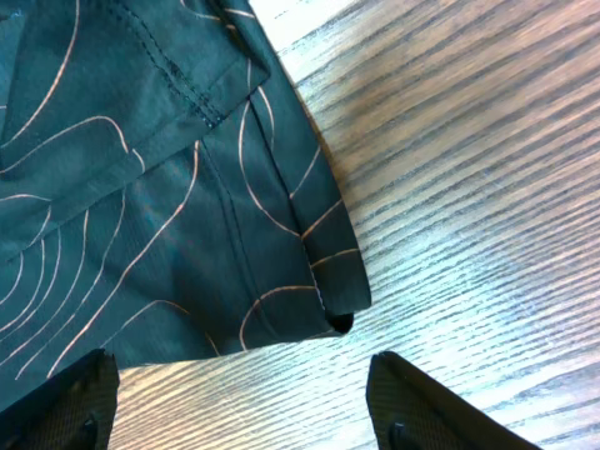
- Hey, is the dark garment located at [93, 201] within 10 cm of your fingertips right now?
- yes
